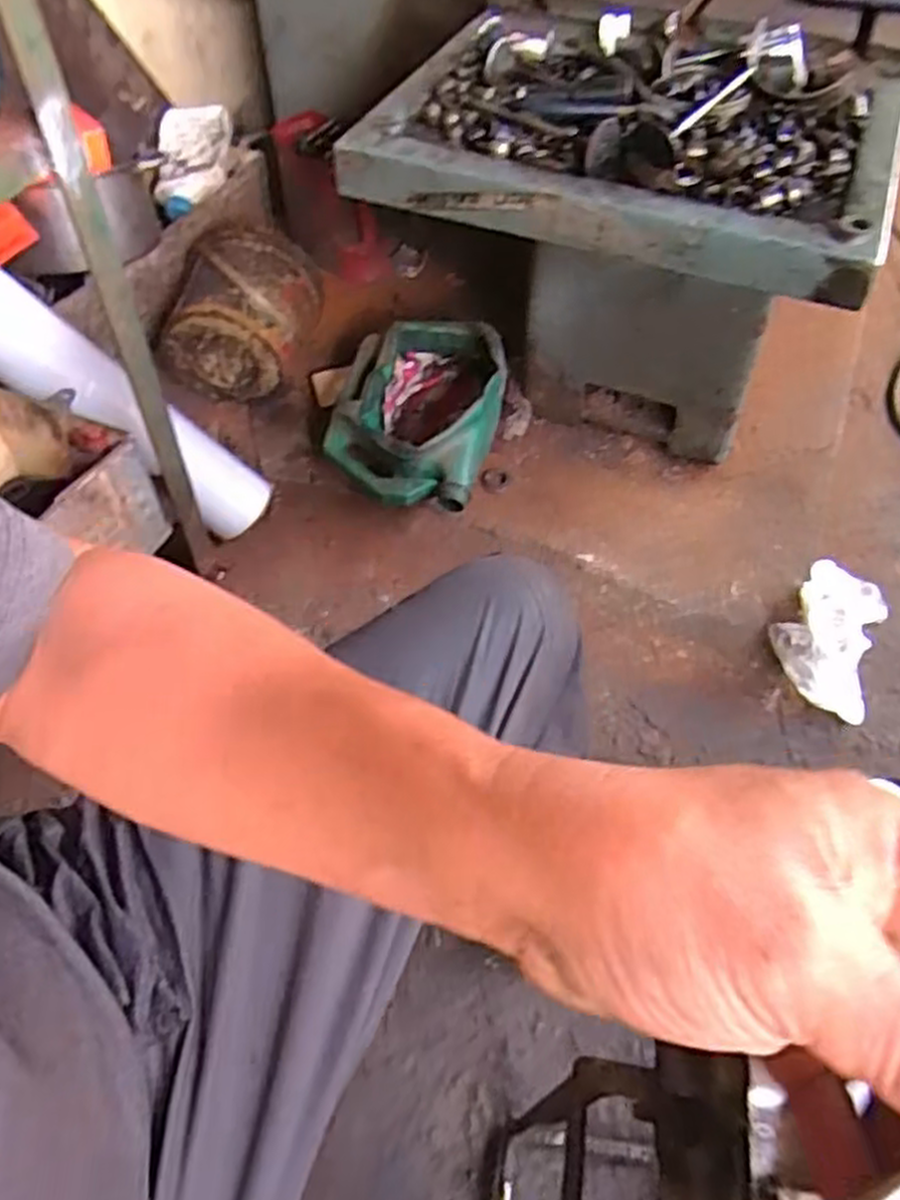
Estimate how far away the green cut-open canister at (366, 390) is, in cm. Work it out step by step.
Edges: (412, 320), (412, 506)
True span ≈ 26.5 cm
Span in pixels = 506 − 320 = 186 px
Focal length ≈ 810 px
Distance = focal length × true span ÷ span in pixels = 810 × 26.5 ÷ 186 = 115.4 cm
